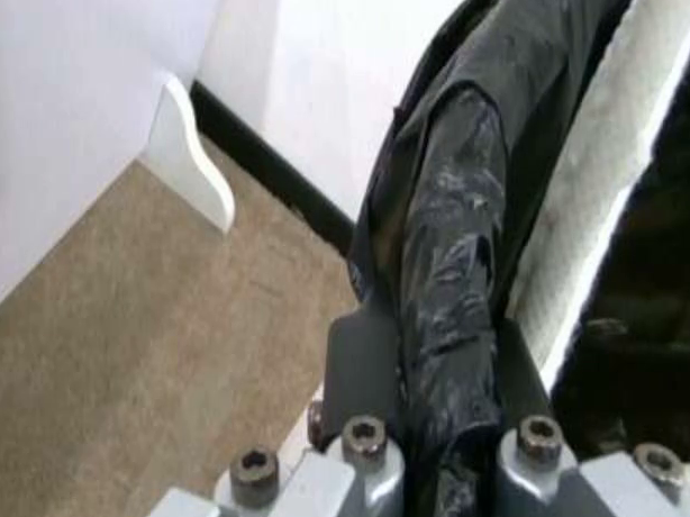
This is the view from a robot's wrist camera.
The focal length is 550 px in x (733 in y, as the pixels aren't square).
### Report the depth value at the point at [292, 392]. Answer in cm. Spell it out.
Seventy centimetres

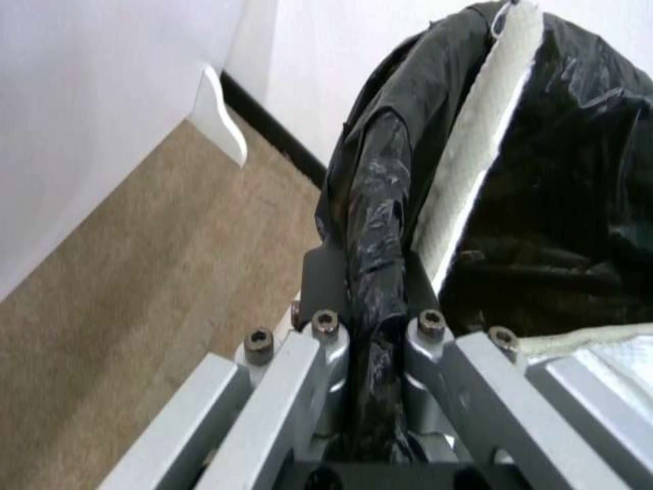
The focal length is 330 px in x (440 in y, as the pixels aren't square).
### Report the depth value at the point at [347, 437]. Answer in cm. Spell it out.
Ten centimetres

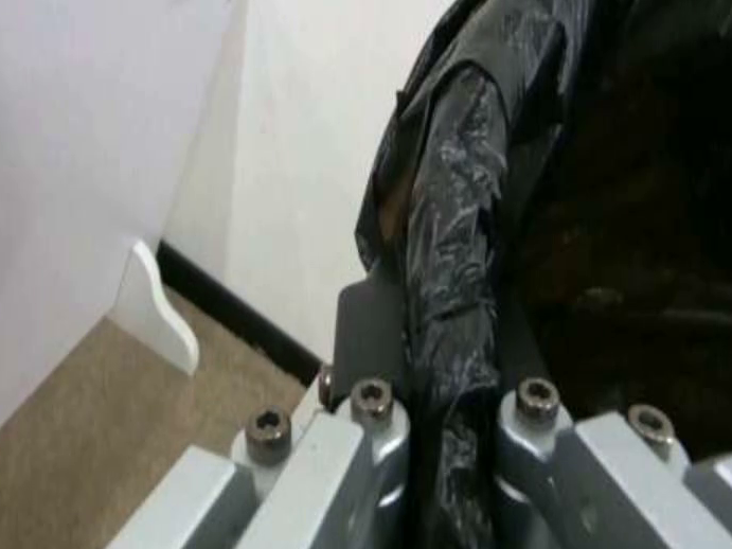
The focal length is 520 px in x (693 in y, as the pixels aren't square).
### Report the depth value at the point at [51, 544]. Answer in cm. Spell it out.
Fifty-four centimetres

